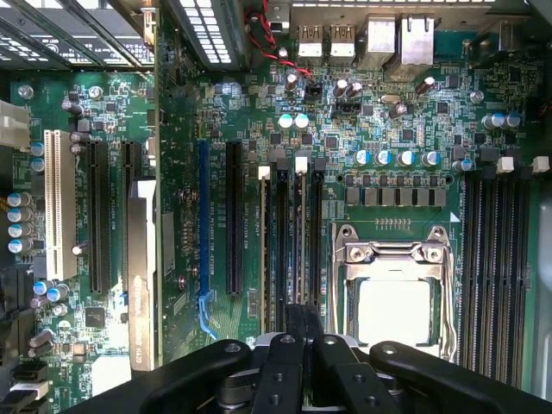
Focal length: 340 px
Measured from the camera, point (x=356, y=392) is 0.078 metres away.
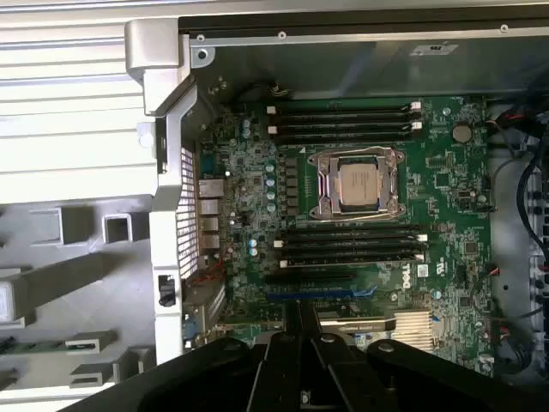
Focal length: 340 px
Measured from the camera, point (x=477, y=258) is 0.356 metres away.
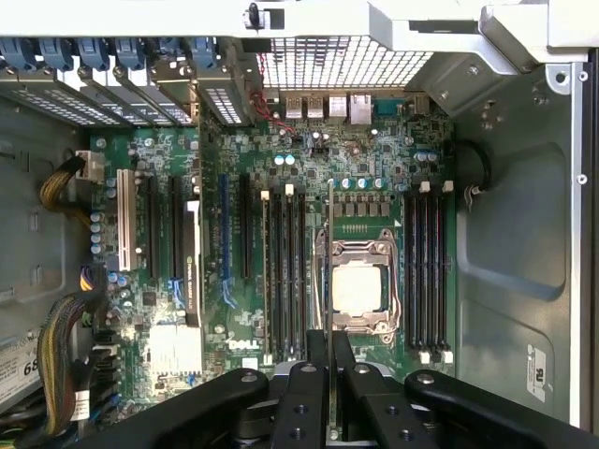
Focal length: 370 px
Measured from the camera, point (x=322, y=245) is 0.325 metres away.
